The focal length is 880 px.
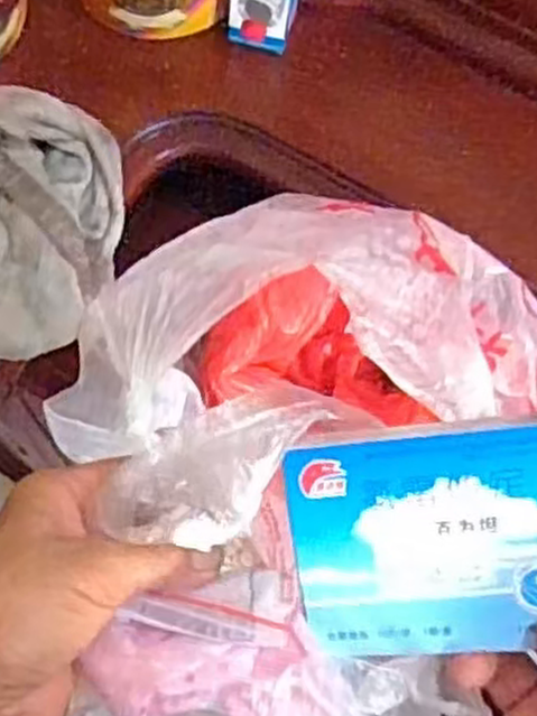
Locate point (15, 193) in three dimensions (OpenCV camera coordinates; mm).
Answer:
(-157, -102, 536)

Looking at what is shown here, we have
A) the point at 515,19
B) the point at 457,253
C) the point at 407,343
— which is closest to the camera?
the point at 407,343

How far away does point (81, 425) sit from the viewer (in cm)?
48.4

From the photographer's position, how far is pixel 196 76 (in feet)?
2.26

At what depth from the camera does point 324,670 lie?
30.7 centimetres

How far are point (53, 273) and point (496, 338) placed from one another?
267mm

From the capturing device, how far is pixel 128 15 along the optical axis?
2.046ft

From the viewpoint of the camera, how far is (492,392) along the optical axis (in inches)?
20.69

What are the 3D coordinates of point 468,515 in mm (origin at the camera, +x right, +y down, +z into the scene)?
(69, 55, 315)

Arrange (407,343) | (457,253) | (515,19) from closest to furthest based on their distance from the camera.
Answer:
(407,343) → (457,253) → (515,19)

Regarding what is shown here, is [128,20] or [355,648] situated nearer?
[355,648]

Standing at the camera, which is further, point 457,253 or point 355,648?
point 457,253

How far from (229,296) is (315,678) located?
0.20 meters

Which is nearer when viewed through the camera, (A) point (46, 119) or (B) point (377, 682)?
(B) point (377, 682)

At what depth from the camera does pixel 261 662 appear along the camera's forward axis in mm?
323

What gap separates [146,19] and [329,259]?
0.29 metres

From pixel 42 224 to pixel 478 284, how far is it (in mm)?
266

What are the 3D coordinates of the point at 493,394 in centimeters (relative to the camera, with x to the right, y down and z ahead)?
(13.0, 2.1, 52.7)

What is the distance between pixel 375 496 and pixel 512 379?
241 millimetres

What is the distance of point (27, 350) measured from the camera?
541 mm

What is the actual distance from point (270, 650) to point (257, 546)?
0.165 feet

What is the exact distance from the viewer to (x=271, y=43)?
2.060 feet

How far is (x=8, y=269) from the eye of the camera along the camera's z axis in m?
0.53
